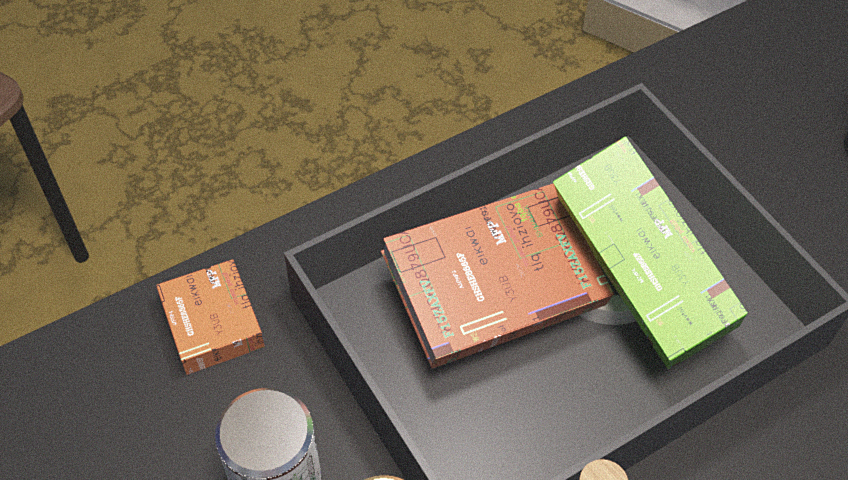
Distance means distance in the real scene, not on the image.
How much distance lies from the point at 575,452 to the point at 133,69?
168.7 centimetres

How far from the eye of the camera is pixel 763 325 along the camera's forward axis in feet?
3.220

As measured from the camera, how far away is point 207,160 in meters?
2.164

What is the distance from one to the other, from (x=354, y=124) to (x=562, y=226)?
131.2 cm

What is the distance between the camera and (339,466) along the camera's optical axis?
900 mm

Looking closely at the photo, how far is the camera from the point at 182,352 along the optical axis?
3.049ft

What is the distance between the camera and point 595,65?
7.649ft

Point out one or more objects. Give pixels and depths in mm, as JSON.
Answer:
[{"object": "can", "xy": [267, 438], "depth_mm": 796}]

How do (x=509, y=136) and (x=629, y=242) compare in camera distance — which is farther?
(x=509, y=136)

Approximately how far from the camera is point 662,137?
1.055 metres

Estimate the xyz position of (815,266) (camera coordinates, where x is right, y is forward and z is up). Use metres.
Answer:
(0.346, 0.933, -0.023)

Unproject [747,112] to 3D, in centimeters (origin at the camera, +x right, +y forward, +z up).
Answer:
(34.8, 113.5, 13.7)

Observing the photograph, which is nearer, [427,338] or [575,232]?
[427,338]

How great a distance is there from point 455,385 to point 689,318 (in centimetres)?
21.3

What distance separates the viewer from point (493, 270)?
0.934m

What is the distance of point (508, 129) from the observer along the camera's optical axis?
1.117 metres

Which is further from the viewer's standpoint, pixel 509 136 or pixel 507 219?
pixel 509 136

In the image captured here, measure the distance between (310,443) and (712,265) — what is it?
363 mm
